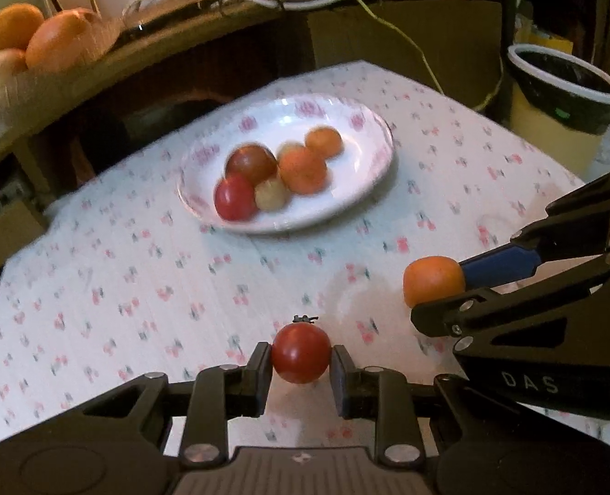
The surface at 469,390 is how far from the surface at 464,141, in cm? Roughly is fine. Estimated: 28 cm.
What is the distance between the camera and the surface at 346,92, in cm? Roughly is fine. It's about 39 cm away.
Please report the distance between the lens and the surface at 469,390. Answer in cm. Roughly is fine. It's 8 cm away.
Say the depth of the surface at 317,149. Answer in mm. 284 mm from the camera.
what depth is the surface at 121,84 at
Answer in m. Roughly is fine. Roughly 0.41 m.
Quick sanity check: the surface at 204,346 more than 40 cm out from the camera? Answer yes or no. No
